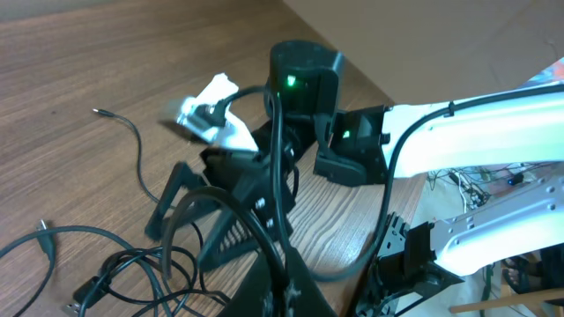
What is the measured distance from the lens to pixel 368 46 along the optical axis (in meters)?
0.828

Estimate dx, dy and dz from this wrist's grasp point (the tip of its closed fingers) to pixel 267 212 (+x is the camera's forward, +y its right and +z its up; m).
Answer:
(0.131, -0.011, -0.008)

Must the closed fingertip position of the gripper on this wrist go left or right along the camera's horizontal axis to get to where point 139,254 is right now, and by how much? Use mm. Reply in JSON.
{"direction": "left", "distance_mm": 185}

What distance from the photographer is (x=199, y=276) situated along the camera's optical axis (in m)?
0.395

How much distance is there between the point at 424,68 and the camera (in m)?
0.783

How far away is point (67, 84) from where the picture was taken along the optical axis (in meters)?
0.452

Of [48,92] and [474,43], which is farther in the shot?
[474,43]

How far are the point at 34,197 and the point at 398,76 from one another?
856 mm

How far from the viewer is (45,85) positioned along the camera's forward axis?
1.430 ft

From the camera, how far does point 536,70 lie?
0.656m

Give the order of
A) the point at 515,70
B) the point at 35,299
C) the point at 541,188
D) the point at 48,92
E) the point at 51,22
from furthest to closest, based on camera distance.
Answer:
the point at 515,70 > the point at 51,22 > the point at 48,92 > the point at 35,299 > the point at 541,188

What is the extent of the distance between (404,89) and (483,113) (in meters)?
0.661

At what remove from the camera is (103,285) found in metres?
0.335

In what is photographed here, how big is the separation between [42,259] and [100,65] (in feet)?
1.075

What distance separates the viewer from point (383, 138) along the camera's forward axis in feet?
0.871

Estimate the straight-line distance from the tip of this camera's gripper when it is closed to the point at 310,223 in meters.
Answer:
0.437

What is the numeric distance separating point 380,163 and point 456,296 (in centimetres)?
175.0

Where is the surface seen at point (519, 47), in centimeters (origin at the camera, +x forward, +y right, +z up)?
(65.0, 54.5, 25.6)

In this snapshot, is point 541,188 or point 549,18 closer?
point 541,188

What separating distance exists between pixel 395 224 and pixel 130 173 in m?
0.493

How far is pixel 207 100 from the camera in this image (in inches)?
9.06

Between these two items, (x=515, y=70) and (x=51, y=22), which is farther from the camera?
(x=515, y=70)

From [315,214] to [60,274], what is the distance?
0.383m

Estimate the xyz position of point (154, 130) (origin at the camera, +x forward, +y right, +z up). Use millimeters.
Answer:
(479, -215, 48)

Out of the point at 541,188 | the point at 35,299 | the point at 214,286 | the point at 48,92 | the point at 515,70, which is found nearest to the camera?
the point at 541,188

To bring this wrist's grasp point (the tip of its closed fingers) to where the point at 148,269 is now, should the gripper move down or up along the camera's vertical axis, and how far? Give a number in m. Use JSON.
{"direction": "down", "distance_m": 0.110}

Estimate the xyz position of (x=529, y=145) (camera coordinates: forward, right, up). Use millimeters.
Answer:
(227, 198, 11)
